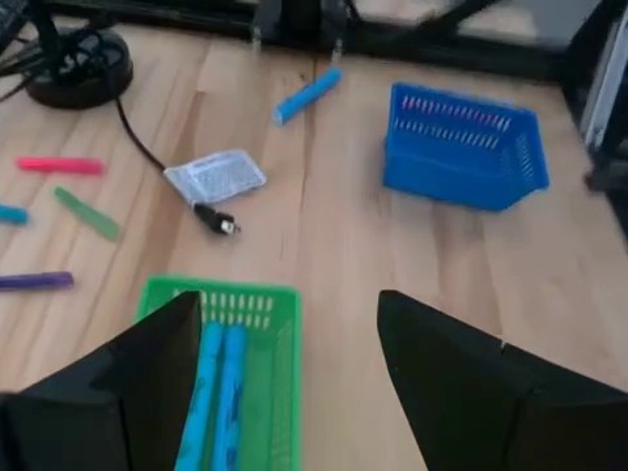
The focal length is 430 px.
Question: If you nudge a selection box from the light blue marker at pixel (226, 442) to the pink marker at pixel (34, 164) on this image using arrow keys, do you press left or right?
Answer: Left.

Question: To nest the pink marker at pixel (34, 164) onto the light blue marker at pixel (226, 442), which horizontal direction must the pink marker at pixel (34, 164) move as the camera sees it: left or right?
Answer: Right.

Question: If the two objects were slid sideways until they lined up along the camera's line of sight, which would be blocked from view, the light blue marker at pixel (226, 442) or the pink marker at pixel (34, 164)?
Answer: The pink marker.

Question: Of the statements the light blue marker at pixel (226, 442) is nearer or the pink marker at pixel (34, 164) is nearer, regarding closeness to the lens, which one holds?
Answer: The light blue marker is nearer.

